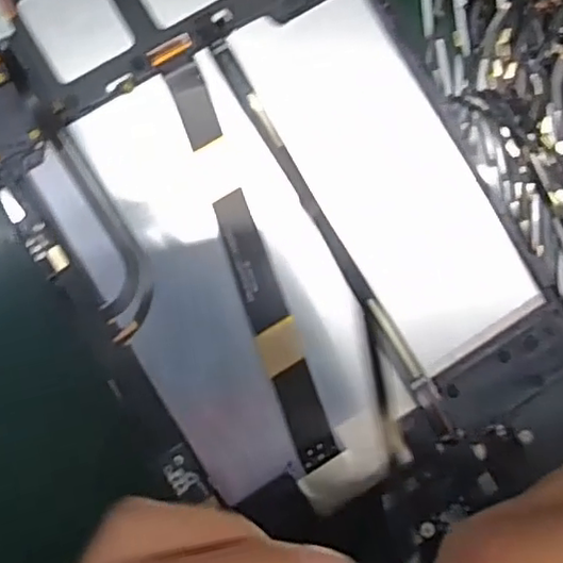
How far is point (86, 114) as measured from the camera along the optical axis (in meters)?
0.21

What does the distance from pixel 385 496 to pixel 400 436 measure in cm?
2.1

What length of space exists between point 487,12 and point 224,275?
9.00 inches

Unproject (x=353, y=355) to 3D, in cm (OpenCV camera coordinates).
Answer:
(2.4, 2.5, 23.0)

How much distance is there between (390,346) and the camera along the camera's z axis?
0.23 metres

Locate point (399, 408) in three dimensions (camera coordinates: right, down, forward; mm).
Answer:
(39, 42, 232)

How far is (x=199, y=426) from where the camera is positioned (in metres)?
0.22

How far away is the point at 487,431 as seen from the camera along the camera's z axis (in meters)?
0.24

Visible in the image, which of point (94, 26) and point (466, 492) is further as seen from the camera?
point (466, 492)

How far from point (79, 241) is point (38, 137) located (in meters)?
0.04

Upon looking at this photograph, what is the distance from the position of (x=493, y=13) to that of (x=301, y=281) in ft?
0.70

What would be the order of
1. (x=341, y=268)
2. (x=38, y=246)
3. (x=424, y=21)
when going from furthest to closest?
(x=424, y=21), (x=341, y=268), (x=38, y=246)

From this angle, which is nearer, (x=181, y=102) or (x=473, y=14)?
(x=181, y=102)

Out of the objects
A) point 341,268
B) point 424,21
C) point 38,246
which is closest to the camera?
point 38,246

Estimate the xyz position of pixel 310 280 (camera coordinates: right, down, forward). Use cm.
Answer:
(0.9, -0.1, 22.6)

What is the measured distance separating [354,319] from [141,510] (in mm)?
96

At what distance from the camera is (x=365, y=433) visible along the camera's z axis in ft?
0.76

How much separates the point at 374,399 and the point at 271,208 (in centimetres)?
7.4

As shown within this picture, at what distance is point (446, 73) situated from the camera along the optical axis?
0.35 meters

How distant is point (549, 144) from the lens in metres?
0.35

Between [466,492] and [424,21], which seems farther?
[424,21]

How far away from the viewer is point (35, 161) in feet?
0.68

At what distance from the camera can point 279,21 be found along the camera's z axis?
220 mm
